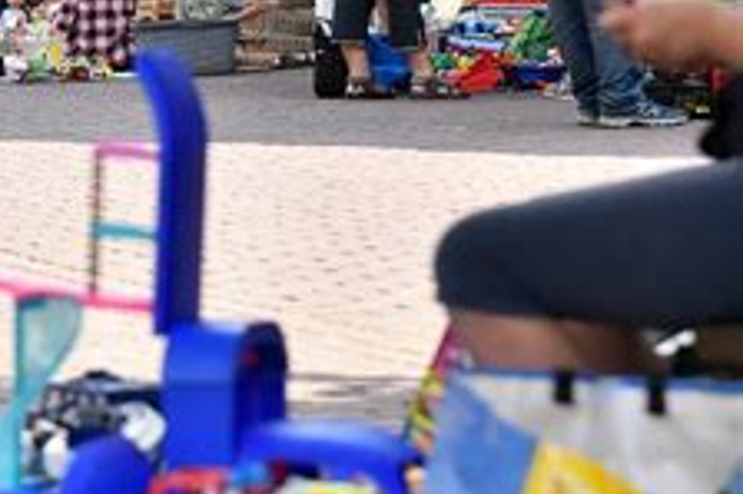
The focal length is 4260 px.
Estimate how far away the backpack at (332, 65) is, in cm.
2109.4
